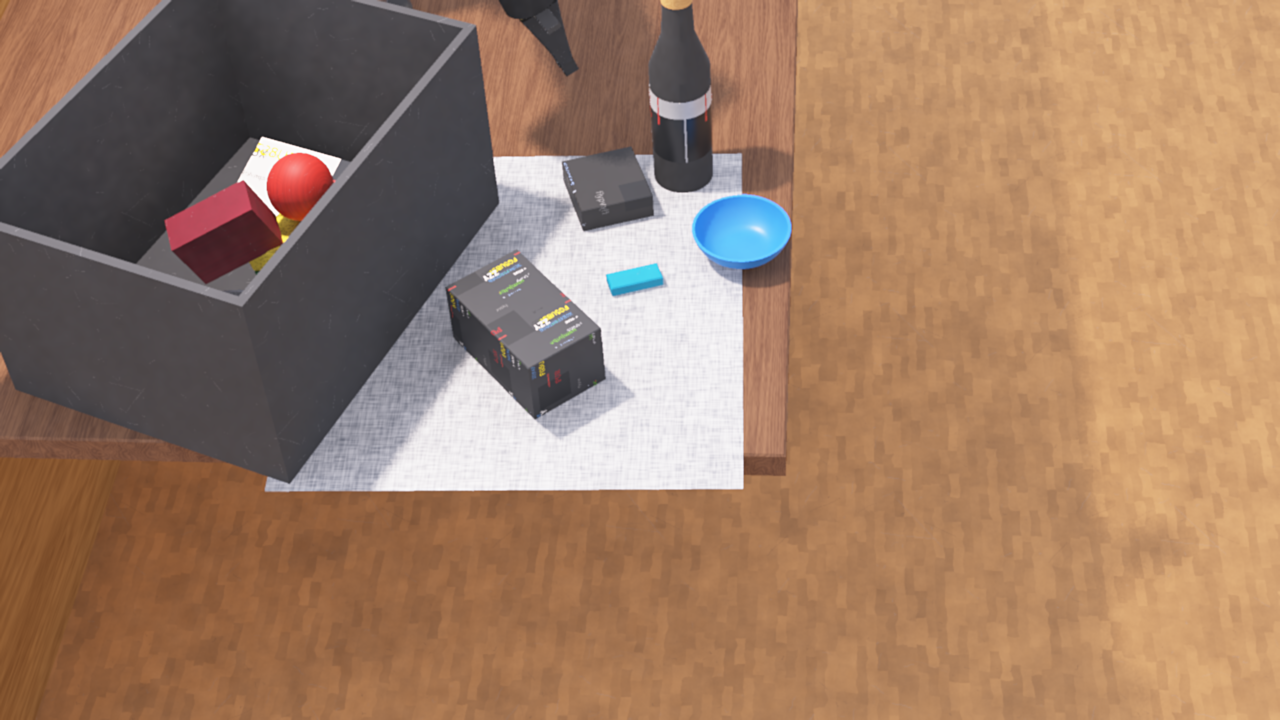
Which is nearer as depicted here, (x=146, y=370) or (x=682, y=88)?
(x=146, y=370)

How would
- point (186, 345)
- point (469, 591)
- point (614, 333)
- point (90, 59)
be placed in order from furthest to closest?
1. point (469, 591)
2. point (90, 59)
3. point (614, 333)
4. point (186, 345)

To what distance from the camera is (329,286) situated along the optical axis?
67.14 inches

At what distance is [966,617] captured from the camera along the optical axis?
2425 millimetres

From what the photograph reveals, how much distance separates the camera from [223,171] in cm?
203.4

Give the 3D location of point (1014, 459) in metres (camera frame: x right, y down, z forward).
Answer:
(0.493, 0.131, 2.597)

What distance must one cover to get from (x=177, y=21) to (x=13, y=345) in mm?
353

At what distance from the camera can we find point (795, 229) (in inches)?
115.17

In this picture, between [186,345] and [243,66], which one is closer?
[186,345]

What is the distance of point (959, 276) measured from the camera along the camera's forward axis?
284.0cm

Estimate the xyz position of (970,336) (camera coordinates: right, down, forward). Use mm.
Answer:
(461, -33, 2756)

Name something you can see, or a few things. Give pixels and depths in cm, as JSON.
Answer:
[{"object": "box", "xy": [526, 333], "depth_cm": 175.9}]

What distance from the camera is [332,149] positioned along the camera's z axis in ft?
6.646

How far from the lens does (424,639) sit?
2.440m

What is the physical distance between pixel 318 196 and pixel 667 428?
39.0 cm

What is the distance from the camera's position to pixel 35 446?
1.800m

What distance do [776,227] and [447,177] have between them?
0.323 meters

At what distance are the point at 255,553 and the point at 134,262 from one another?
69.8cm
